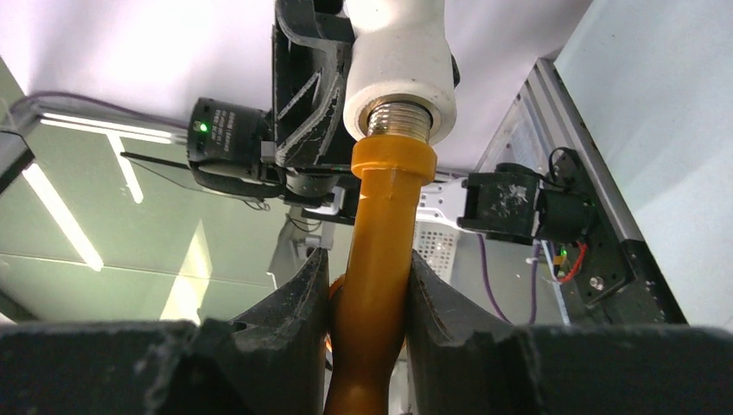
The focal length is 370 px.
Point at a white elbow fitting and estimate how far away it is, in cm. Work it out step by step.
Location: (400, 71)
Edge pixels: (349, 72), (452, 72)
Size in pixels = 452 - 349 = 103 px
True size ≈ 3.3 cm
Distance = focal length * true size / size in pixels = 370 * 3.3 / 103 = 11.9 cm
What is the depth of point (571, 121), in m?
0.509
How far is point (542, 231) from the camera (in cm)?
42.2
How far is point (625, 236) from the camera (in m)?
0.384
